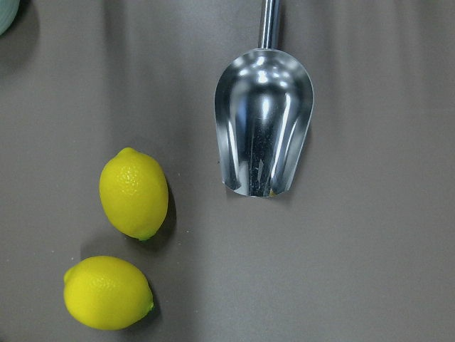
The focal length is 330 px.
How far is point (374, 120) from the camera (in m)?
0.357
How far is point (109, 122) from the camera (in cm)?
37.5
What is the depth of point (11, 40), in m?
0.383
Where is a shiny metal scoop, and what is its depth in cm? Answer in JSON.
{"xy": [264, 88], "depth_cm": 32.4}
